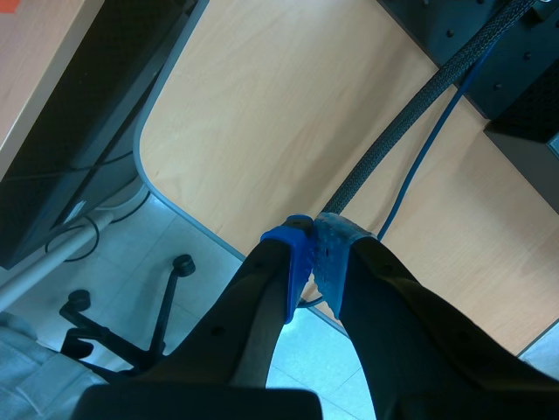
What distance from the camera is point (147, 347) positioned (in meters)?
1.185

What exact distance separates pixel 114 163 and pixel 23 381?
428 millimetres

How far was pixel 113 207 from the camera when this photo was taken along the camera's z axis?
96.8 centimetres

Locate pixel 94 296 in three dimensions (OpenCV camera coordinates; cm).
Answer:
(-60.9, 25.7, 110.7)

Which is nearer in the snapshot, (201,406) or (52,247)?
(201,406)

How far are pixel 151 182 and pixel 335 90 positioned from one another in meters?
0.176

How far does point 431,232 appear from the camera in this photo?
1.052 ft

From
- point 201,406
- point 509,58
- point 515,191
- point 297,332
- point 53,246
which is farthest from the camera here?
point 297,332

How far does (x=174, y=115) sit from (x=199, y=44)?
5.9cm

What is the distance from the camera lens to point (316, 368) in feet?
4.164

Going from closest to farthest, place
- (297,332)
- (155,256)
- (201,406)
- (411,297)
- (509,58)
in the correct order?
1. (201,406)
2. (411,297)
3. (509,58)
4. (155,256)
5. (297,332)

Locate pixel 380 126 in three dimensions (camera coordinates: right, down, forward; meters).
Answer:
(0.082, -0.076, 0.287)

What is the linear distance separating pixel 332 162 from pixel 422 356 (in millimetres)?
242

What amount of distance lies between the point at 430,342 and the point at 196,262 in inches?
41.67

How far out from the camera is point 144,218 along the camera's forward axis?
3.346ft

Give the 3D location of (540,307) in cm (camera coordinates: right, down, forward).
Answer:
(26.7, 9.4, 35.2)

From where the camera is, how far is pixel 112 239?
1039 millimetres

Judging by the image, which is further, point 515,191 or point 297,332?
point 297,332

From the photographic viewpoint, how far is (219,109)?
28.2cm

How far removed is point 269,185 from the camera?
30.4cm

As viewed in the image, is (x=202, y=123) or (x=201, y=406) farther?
(x=202, y=123)

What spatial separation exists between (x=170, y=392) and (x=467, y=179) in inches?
12.61

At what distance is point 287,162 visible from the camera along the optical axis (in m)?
0.297
